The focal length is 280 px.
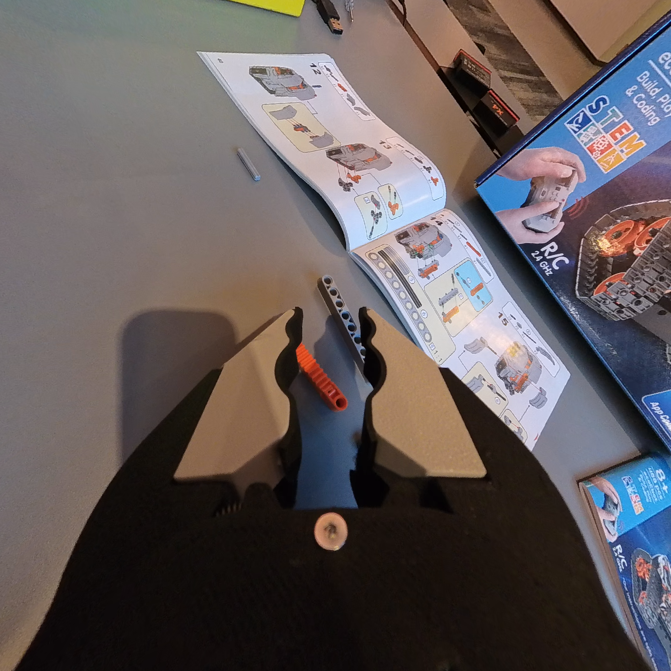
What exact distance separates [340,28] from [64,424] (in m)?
0.400

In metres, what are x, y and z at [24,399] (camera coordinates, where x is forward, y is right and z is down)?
(0.105, -0.116, 0.024)

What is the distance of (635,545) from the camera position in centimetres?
19.9

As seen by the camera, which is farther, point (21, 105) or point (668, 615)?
point (668, 615)

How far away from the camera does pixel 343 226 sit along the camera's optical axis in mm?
184

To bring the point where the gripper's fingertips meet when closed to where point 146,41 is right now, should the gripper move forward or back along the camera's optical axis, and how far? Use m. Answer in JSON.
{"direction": "forward", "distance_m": 0.033}

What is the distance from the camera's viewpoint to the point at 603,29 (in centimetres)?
372.7

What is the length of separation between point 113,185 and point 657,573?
425 millimetres

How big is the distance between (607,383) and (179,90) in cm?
42.0

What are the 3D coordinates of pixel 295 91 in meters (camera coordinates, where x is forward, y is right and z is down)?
(0.229, -0.033, -0.199)

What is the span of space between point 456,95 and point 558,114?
0.212 meters

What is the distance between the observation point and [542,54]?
3487 millimetres

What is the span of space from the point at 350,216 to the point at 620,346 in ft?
0.780

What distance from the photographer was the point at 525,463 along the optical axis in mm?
65

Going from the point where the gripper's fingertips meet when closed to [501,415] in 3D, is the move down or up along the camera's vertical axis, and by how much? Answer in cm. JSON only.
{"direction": "down", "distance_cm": 6.8}

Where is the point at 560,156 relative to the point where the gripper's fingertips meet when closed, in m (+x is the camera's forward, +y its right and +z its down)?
(0.061, 0.173, -0.123)

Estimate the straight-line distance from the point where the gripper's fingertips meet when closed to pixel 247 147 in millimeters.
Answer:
133

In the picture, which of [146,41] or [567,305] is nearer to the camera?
[146,41]

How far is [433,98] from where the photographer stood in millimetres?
327

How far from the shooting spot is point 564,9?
12.693 ft

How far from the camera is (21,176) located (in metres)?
0.130

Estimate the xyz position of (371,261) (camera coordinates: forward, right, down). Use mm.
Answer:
(187, 24, -49)

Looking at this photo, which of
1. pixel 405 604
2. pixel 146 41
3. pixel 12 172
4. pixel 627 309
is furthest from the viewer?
pixel 627 309

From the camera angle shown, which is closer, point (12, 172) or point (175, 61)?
point (12, 172)

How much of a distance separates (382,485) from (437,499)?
0.094 meters

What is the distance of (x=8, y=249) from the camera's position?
4.66 inches

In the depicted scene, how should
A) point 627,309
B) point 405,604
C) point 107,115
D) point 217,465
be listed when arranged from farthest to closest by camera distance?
1. point 627,309
2. point 107,115
3. point 217,465
4. point 405,604
